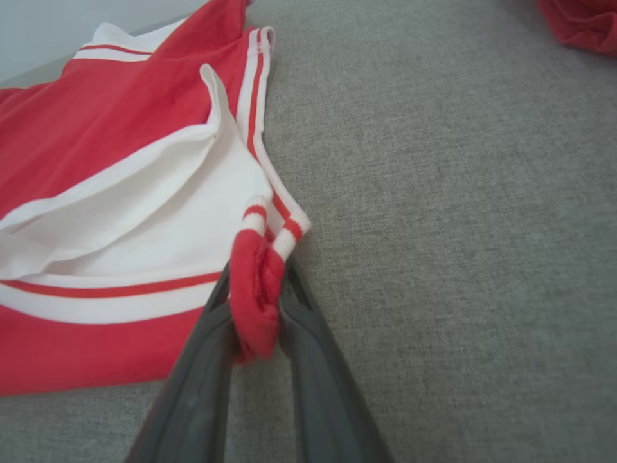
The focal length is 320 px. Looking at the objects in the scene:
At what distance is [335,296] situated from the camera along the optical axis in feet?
0.346

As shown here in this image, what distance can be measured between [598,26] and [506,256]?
112 millimetres

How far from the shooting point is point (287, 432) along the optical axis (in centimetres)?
8.7

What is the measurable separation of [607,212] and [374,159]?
78 millimetres

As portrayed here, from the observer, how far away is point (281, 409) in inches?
3.53

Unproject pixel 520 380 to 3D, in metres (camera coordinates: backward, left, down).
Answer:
(-0.087, -0.058, 0.041)

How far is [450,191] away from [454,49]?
3.59 inches

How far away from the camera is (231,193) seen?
0.130 meters

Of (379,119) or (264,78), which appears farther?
(264,78)

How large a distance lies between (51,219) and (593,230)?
0.666 ft

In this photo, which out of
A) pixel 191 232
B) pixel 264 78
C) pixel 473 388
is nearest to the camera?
pixel 473 388

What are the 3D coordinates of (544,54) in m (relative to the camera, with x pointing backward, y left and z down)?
(-0.154, -0.107, -0.080)

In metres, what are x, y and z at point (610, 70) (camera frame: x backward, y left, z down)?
(-0.142, -0.127, -0.068)

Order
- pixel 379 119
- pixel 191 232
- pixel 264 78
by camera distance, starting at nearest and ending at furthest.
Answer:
pixel 191 232 → pixel 379 119 → pixel 264 78

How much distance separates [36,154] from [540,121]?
0.853 feet

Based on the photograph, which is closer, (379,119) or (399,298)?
(399,298)

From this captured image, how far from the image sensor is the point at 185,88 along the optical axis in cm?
17.8

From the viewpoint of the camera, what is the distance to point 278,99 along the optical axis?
0.171 meters

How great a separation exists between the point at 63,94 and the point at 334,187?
22.0cm

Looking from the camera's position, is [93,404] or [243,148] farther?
[243,148]

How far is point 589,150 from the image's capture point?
0.122 metres

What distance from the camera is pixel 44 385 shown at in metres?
0.103

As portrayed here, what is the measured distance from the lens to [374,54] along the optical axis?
0.581 ft
